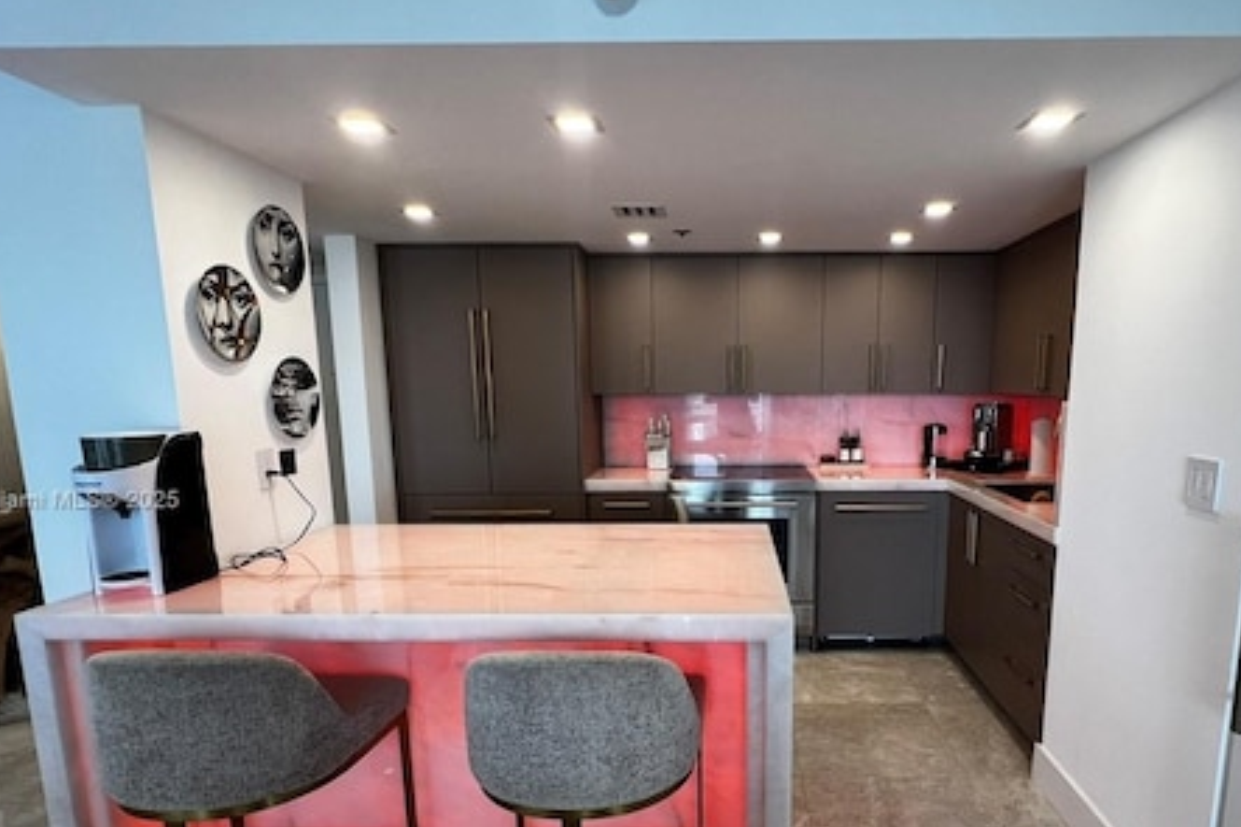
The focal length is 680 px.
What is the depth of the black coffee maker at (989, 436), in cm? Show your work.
Edges: (989, 401), (989, 472)
Physical size: about 39.8 cm
Apparent size = 472 - 401 = 71 px
Distance from the camera = focal length * physical size / apparent size = 680 * 39.8 / 71 = 381.2 cm
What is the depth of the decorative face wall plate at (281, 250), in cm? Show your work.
Edges: (267, 204), (287, 295)
Physical size: about 30.2 cm
Apparent size = sqrt((287 - 267)^2 + (295 - 204)^2) = 93 px
Distance from the camera = focal length * physical size / apparent size = 680 * 30.2 / 93 = 220.8 cm
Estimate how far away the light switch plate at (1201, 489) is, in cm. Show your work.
Edges: (1204, 457), (1198, 513)
Physical size: about 13.3 cm
Apparent size = sqrt((1204 - 1198)^2 + (513 - 457)^2) = 56 px
Distance from the camera = focal length * physical size / apparent size = 680 * 13.3 / 56 = 161.5 cm
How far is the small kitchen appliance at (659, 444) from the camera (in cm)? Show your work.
Edges: (657, 415), (657, 474)
Physical size: about 35.4 cm
Apparent size = 474 - 415 = 59 px
Distance from the camera = focal length * physical size / apparent size = 680 * 35.4 / 59 = 408.0 cm
